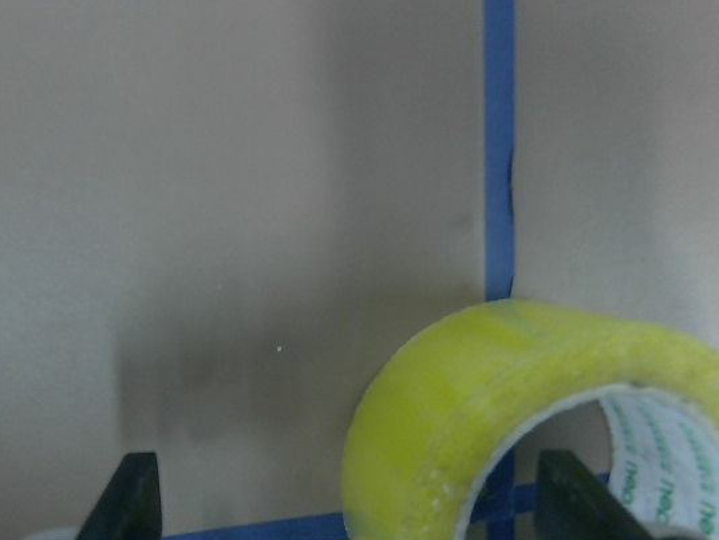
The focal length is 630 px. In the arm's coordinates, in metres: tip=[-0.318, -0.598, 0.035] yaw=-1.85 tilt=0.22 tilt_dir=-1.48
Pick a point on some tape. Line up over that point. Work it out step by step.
Tape: pixel (500, 366)
Spot straight below the gripper: (318, 427)
Error right in the picture ~ 0.036 m
Error up in the picture ~ 0.026 m
Picture right, in the arm's axes = (cos(yaw), sin(yaw)) = (cos(-1.85), sin(-1.85)) = (-0.276, -0.961)
Picture up, in the arm's axes = (-sin(yaw), cos(yaw)) = (0.961, -0.276)
Move = error right * picture right + error up * picture up = 0.036 * (-0.276, -0.961) + 0.026 * (0.961, -0.276) = (0.015, -0.042) m
Goal = tip + move = (-0.318, -0.598) + (0.015, -0.042) = (-0.303, -0.640) m
Distance to move = sqrt(0.015**2 + (-0.042)**2) = 0.045 m
Lined up already (within 0.02 m)? 0.045 >= 0.02, so no
